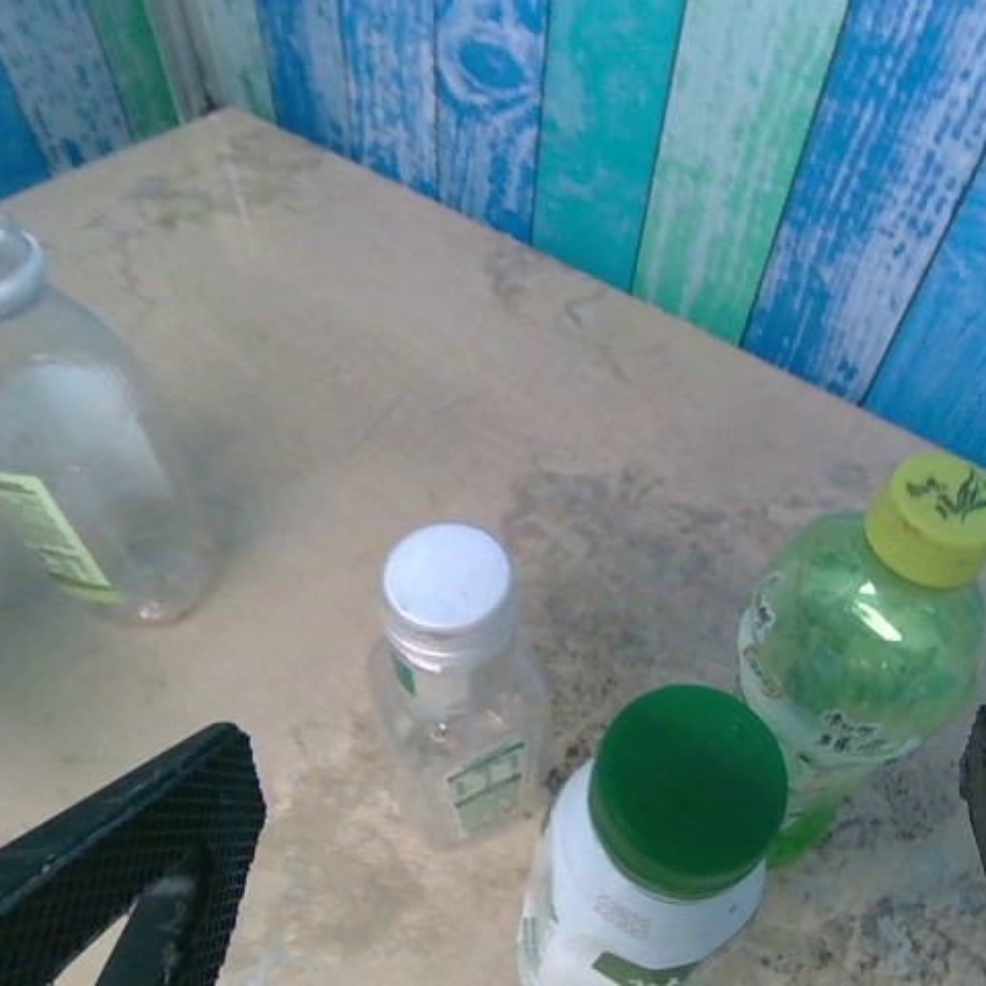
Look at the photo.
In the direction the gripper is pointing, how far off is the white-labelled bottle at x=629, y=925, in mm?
43mm.
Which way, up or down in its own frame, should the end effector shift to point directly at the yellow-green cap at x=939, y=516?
Down.
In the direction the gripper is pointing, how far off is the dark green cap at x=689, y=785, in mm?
45mm.
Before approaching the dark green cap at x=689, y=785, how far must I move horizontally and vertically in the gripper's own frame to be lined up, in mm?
Right by 16mm; down by 54mm.
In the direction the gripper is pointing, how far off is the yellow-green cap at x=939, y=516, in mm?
96mm.
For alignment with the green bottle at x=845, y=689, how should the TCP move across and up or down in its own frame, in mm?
Right by 63mm; down by 74mm.
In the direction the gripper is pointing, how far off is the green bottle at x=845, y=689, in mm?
96mm.
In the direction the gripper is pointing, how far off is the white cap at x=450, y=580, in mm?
123mm.
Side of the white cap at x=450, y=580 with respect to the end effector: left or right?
Left.
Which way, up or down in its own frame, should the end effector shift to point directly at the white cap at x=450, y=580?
Down.
